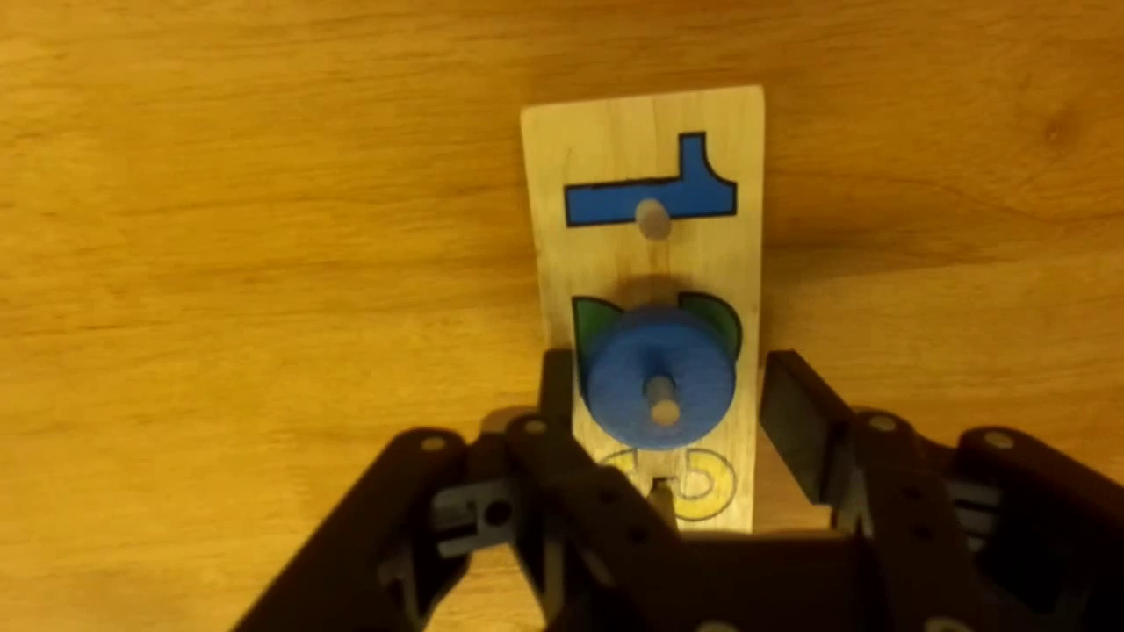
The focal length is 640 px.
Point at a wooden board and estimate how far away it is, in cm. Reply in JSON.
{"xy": [607, 264], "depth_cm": 15.6}
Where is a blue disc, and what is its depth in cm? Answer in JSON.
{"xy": [618, 377], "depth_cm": 15.4}
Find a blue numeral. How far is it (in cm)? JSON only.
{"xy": [697, 193], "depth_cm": 14.9}
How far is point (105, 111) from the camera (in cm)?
15.4
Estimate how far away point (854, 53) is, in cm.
14.4
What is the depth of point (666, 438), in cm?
15.9
